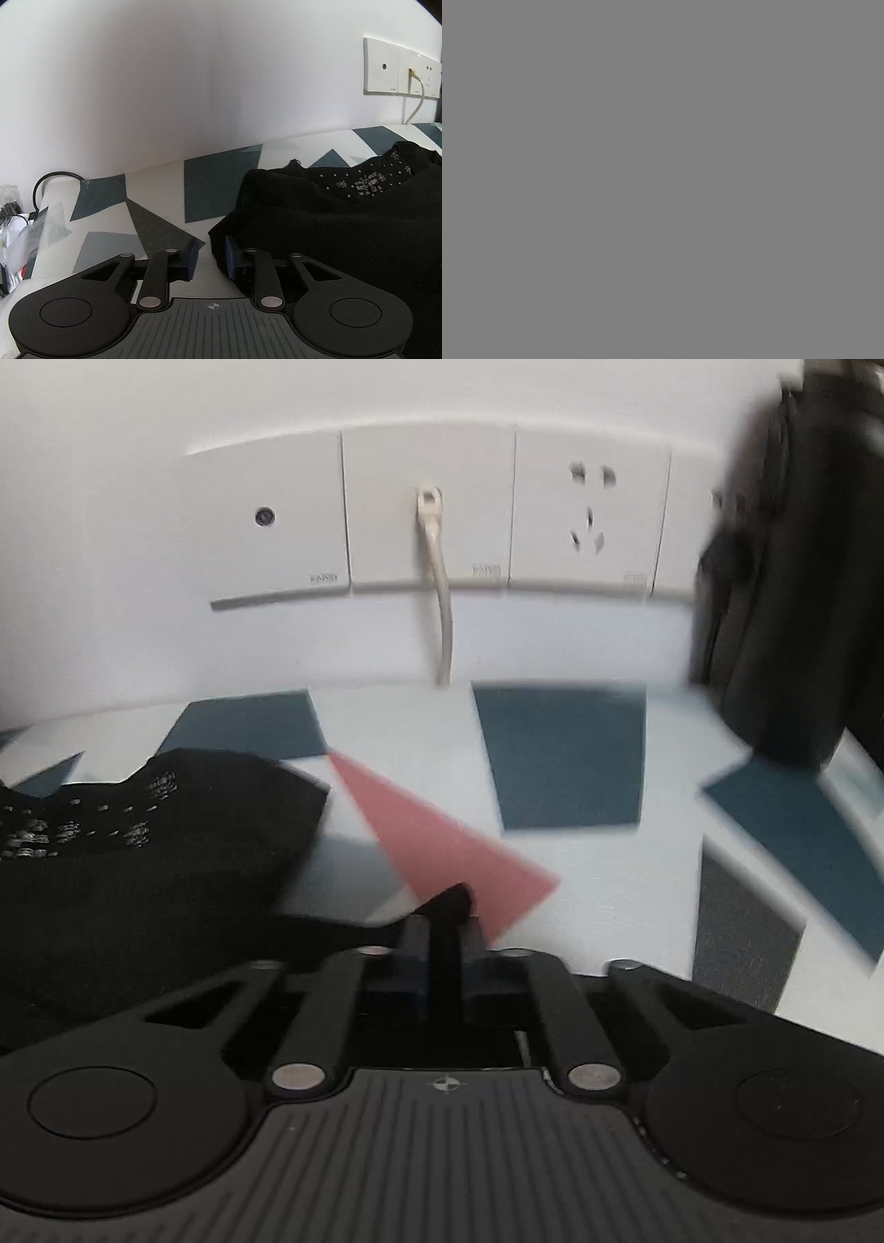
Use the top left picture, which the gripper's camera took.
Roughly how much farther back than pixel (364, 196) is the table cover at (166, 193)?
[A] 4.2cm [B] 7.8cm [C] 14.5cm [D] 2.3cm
[B]
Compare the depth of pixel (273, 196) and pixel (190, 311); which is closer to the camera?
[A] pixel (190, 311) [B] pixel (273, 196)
[A]
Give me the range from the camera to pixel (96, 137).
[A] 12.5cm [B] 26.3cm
[B]
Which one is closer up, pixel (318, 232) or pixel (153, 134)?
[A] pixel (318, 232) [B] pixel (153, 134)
[A]
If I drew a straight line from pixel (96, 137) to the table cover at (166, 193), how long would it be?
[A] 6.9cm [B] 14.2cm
[B]
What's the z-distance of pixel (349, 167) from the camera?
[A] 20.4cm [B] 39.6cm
[A]
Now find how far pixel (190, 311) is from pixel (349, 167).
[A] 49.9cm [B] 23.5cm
[B]
